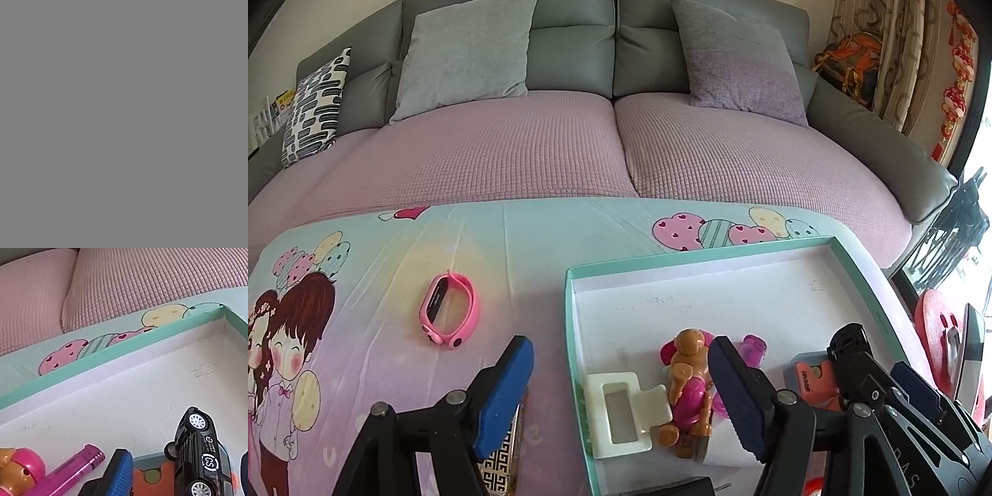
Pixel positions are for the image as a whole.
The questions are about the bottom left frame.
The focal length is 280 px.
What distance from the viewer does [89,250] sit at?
0.661 metres

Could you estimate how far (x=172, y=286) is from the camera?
405 mm

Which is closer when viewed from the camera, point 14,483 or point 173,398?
point 14,483

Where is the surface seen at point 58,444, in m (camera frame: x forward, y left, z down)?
(0.228, 0.057, 0.060)

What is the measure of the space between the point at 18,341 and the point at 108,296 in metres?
0.160

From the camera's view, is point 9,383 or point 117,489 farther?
point 9,383

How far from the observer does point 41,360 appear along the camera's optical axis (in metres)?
0.326

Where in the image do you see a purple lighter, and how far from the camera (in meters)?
[63,483], 0.175 meters

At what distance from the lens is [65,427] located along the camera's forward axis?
23.9 cm

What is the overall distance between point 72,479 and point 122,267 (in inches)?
15.25

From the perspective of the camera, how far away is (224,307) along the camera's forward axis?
0.810ft

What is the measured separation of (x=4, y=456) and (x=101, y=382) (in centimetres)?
11.6

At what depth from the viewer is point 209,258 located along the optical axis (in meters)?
0.425

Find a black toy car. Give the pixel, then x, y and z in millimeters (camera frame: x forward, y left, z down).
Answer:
[202, 471], at (120, -35, 47)

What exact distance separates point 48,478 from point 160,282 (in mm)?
333

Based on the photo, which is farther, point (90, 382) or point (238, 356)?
point (90, 382)

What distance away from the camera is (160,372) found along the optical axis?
0.250 meters

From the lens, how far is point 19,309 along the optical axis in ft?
1.608

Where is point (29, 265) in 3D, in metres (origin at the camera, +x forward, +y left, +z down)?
(0.699, 0.269, -0.288)
